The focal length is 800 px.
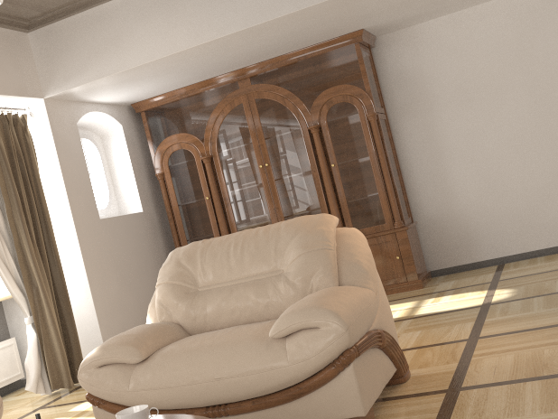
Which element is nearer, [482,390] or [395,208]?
[482,390]

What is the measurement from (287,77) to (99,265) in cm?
239

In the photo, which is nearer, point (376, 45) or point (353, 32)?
point (353, 32)

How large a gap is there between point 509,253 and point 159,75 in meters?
3.49

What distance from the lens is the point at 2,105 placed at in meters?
6.29

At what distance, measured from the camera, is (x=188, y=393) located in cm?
339

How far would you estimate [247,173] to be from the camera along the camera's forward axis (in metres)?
7.48

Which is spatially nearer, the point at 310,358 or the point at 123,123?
the point at 310,358

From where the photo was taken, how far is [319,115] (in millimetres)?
7223

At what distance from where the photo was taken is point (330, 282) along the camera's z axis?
3.76 meters

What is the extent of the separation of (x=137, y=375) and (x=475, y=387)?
4.85 feet

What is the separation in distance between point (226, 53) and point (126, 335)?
3447 millimetres

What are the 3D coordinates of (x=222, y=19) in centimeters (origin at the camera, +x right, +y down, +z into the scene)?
(-42, -141, 592)

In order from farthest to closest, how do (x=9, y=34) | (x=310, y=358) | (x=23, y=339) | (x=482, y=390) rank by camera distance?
(x=23, y=339)
(x=9, y=34)
(x=482, y=390)
(x=310, y=358)

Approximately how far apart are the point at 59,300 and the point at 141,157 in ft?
6.78

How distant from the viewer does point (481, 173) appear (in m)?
7.39

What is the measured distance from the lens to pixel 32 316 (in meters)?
5.86

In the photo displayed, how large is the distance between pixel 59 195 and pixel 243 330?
3.45 meters

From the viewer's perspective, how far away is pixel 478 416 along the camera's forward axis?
3.15m

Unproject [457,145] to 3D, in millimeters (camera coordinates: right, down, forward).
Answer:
(1614, -578, 7434)

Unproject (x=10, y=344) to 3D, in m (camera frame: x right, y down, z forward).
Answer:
(-2.24, 1.13, 6.54)

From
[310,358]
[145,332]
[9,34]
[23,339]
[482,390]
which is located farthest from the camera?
[23,339]

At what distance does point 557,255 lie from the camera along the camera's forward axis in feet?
23.4
